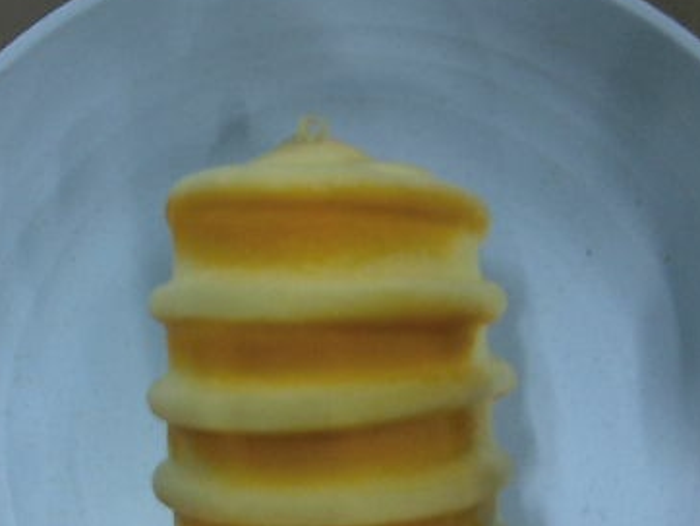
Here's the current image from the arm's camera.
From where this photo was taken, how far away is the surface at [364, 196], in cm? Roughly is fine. 15 centimetres
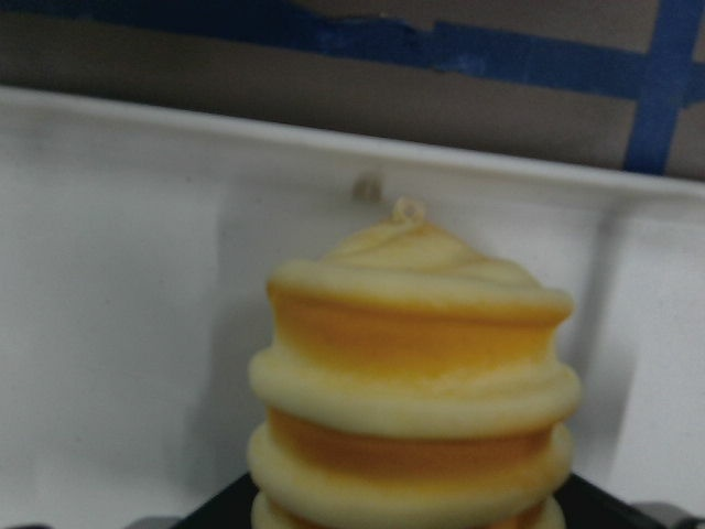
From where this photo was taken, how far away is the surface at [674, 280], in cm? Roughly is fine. 12 centimetres
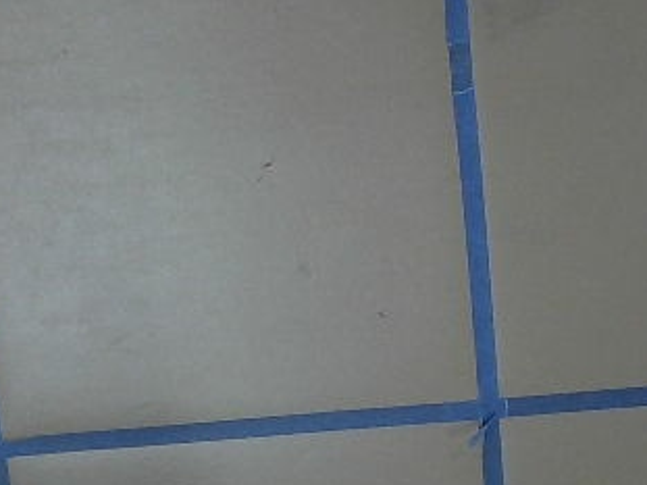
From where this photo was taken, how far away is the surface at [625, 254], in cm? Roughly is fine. 44 centimetres
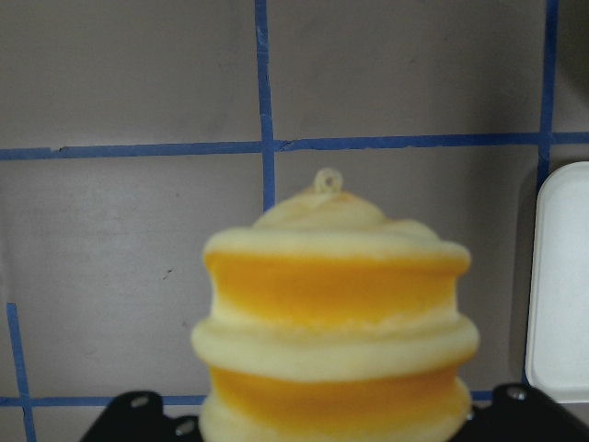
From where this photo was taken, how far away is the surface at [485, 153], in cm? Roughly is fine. 37 centimetres
